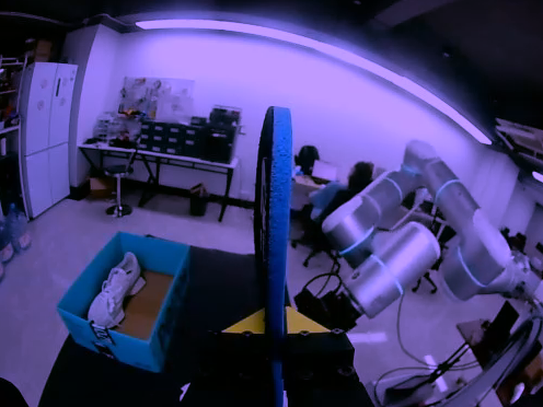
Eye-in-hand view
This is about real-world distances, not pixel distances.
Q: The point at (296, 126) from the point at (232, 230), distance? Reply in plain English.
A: The distance of the point at (296, 126) from the point at (232, 230) is about 5.2 feet.
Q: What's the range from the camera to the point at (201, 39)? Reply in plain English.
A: Judging by eye, the point at (201, 39) is 8.2 feet from the camera.
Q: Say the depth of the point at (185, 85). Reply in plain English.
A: The estimated depth of the point at (185, 85) from the camera is 8.8 feet.
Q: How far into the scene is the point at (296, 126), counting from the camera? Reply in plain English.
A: The distance between the lens and the point at (296, 126) is 9.7 feet.
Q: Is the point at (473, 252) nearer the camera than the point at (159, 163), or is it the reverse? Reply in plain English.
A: In the depth comparison of the point at (473, 252) and the point at (159, 163), the closer one is the point at (473, 252).
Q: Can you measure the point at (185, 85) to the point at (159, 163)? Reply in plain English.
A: Straight-line distance, the point at (185, 85) to the point at (159, 163): 3.9 feet.
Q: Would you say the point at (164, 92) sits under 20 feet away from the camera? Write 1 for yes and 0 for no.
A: 1
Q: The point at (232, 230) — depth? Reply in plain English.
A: The distance from the camera to the point at (232, 230) is 9.1 feet.
